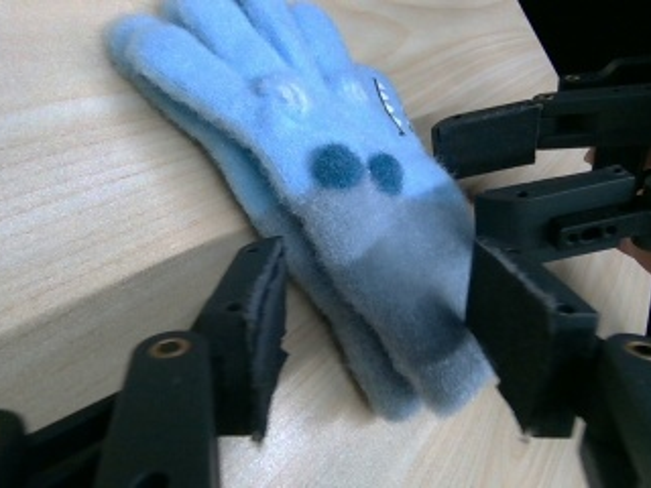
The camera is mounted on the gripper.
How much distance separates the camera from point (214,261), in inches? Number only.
4.2
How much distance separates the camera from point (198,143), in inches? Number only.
4.5
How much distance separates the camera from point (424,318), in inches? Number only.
4.5
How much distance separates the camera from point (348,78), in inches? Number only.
5.2
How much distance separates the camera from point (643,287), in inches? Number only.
12.6
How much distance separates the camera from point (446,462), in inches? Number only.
5.3
